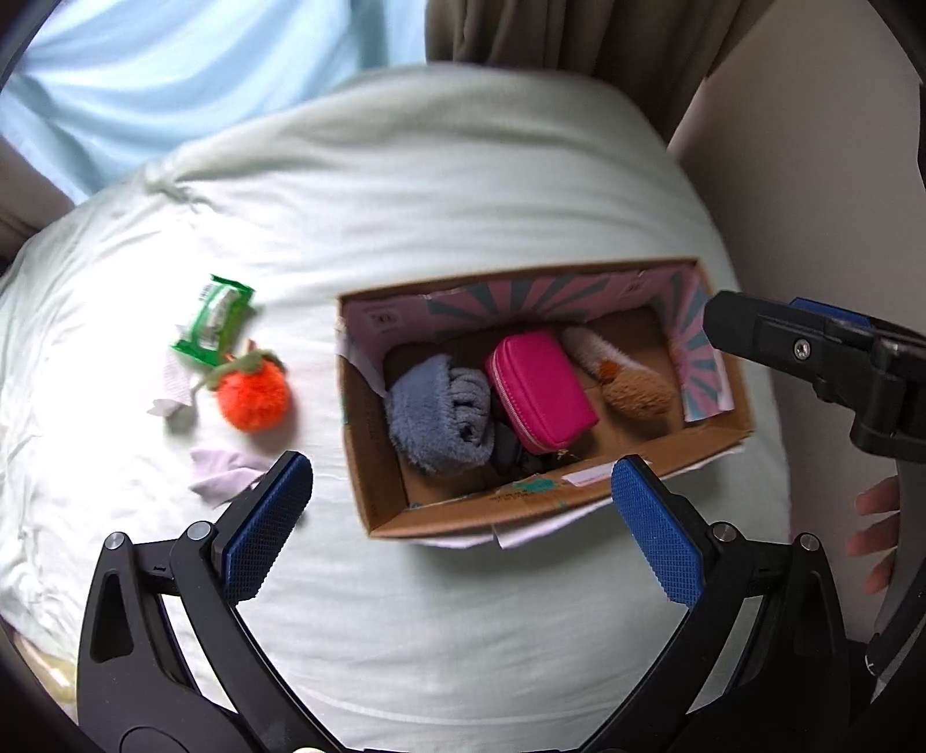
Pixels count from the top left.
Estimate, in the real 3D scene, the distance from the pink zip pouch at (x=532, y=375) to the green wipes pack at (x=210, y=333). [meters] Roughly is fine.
0.31 m.

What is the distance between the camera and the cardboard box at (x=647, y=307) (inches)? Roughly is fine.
13 in.

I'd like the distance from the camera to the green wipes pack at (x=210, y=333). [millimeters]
289 mm.

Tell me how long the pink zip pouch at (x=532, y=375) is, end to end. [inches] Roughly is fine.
4 in.

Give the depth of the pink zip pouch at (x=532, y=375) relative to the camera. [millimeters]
273 mm.

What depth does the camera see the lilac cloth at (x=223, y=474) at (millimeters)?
274 mm.

